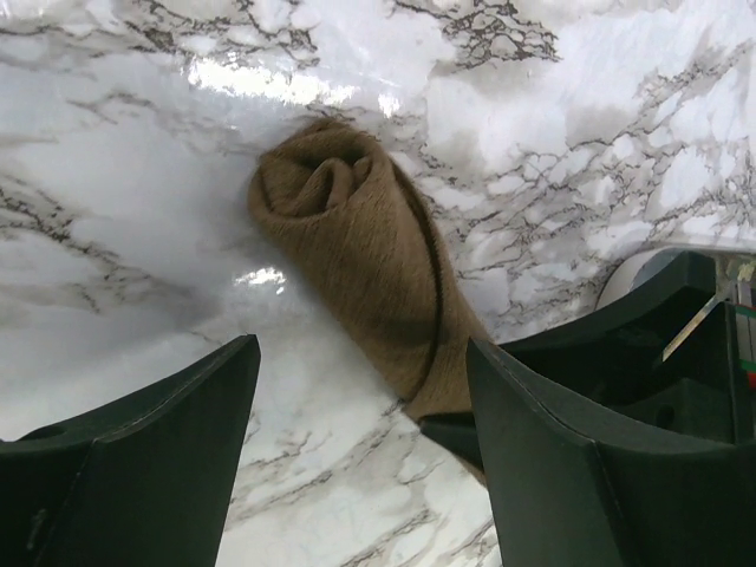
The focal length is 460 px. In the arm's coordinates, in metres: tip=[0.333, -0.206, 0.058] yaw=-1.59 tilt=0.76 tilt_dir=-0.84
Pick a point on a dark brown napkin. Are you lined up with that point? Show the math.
Dark brown napkin: at (332, 200)
Going straight down, the gripper lands at: (304, 304)
Error right in the image: about 0.004 m
Error up in the image: about 0.044 m
Image right, in the arm's axes = (cos(yaw), sin(yaw)) = (cos(-1.59), sin(-1.59)) = (-0.019, -1.000)
Image up, in the arm's axes = (-sin(yaw), cos(yaw)) = (1.000, -0.019)
Move = error right * image right + error up * image up = 0.004 * (-0.019, -1.000) + 0.044 * (1.000, -0.019) = (0.044, -0.005) m
Target = tip + move = (0.333, -0.206) + (0.044, -0.005) = (0.377, -0.211) m
Distance to move = sqrt(0.044^2 + (-0.005)^2) = 0.044 m
Lined up (within 0.02 m)? 0.044 >= 0.02, so no
